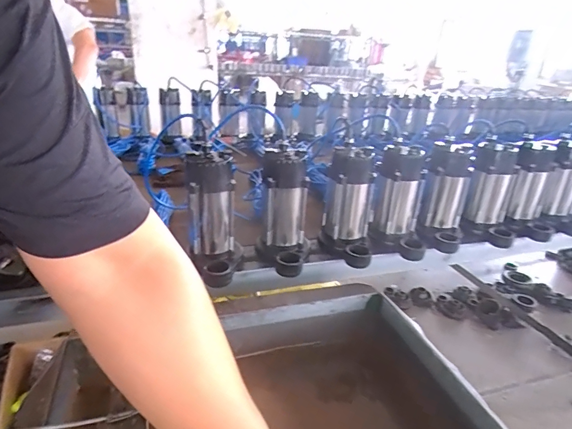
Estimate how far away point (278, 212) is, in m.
0.735
